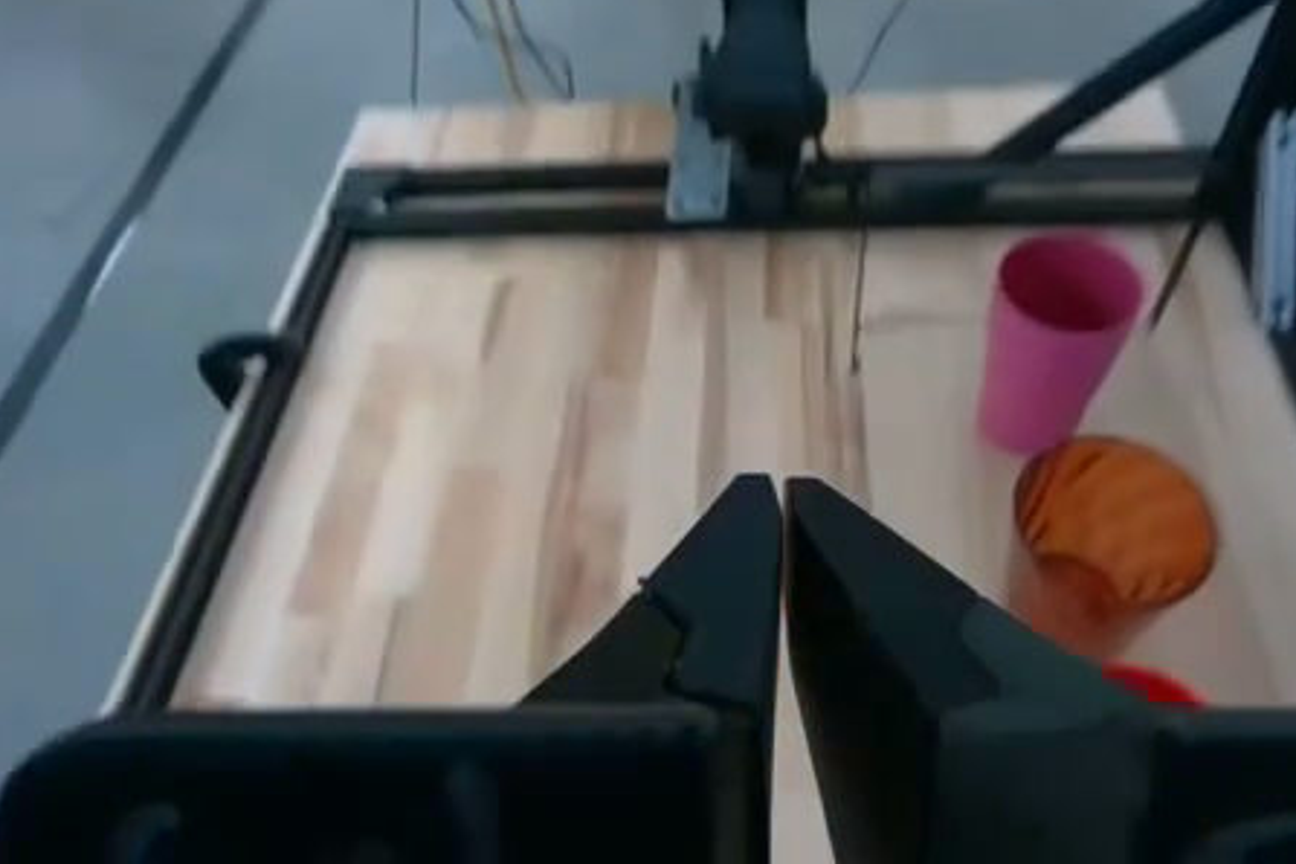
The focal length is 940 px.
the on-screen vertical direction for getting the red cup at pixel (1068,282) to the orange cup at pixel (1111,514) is down
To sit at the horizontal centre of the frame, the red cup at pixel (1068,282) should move left.
